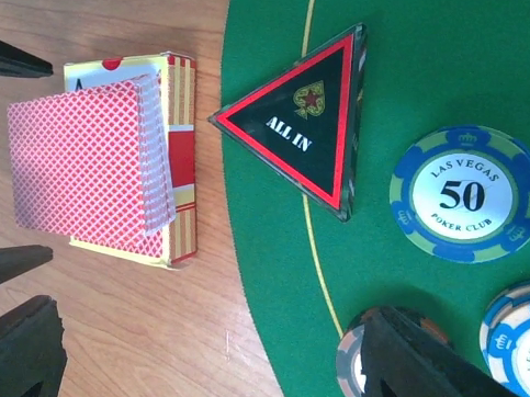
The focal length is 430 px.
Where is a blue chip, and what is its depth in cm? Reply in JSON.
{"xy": [468, 185], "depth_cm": 12.4}
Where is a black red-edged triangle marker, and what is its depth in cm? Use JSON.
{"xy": [296, 122], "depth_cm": 15.7}
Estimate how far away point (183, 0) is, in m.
0.19
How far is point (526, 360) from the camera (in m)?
0.12
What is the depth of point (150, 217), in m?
0.17
